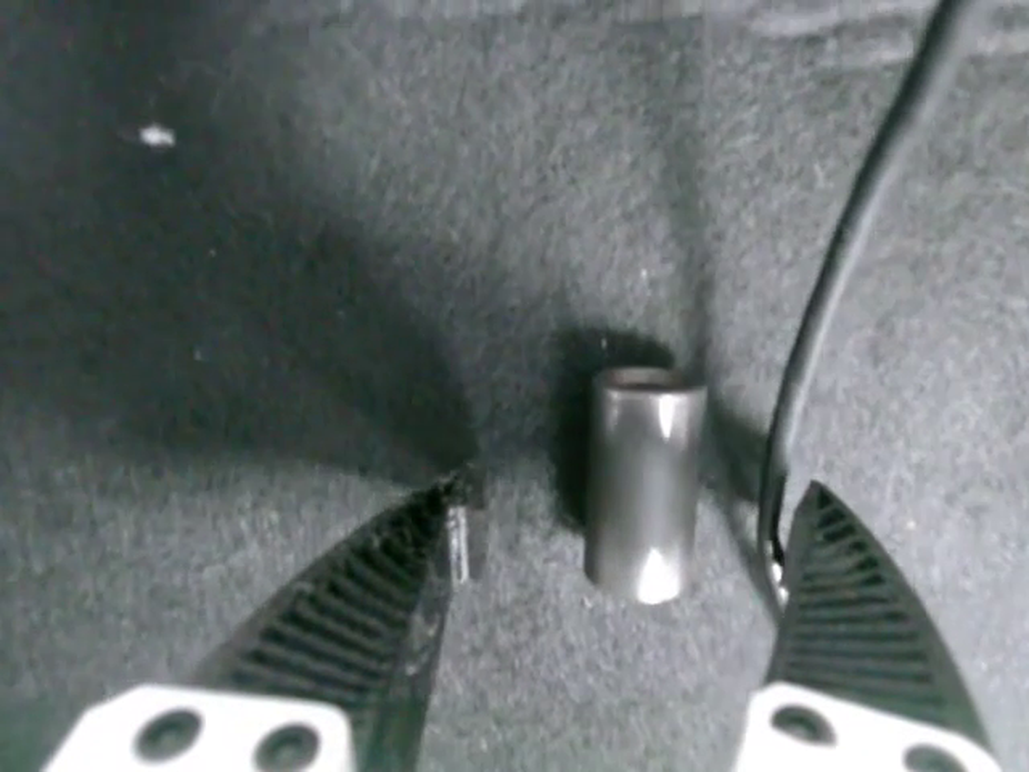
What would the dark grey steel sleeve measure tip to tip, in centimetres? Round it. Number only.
4
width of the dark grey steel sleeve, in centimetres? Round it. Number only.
2
